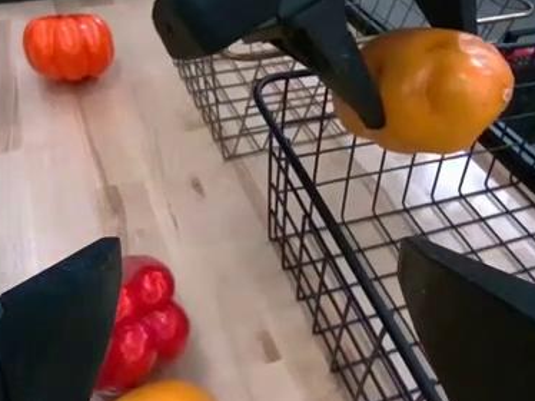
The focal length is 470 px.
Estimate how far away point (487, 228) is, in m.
0.370
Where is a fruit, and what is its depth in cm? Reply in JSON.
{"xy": [434, 90], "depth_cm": 20.3}
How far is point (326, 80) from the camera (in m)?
0.218
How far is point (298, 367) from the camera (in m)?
0.283
